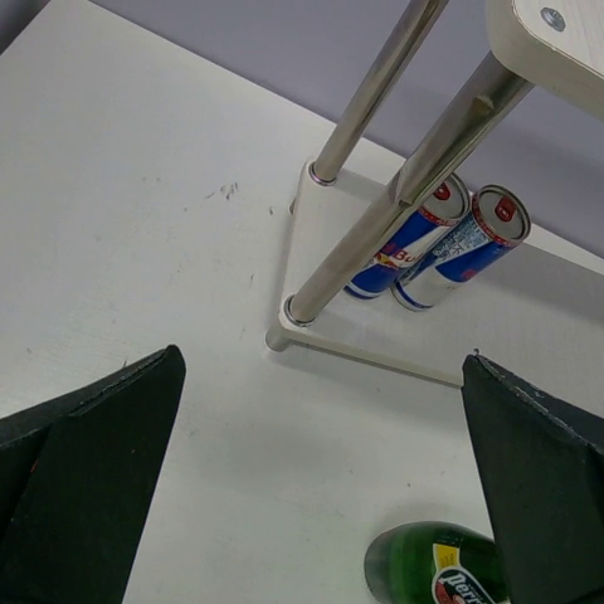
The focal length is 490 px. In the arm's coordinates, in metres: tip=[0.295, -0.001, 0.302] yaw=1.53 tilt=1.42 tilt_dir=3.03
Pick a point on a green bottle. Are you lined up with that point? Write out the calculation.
Green bottle: pixel (422, 563)
Where the gripper would land, going straight down: (175, 495)
Gap right in the picture ≈ 0.167 m
Gap up in the picture ≈ -0.043 m
Picture right, in the arm's axes = (cos(yaw), sin(yaw)) = (cos(1.53), sin(1.53)) = (0.041, 0.999)
Picture up, in the arm's axes = (-sin(yaw), cos(yaw)) = (-0.999, 0.041)
Move = gap right · picture right + gap up · picture up = 0.167 · (0.041, 0.999) + (-0.043) · (-0.999, 0.041) = (0.050, 0.165) m
Target = tip + move = (0.295, -0.001) + (0.050, 0.165) = (0.345, 0.164) m
Length of the move = √(0.050² + 0.165²) = 0.172 m
Lined up (within 0.02 m)? 0.172 ≥ 0.02, so no
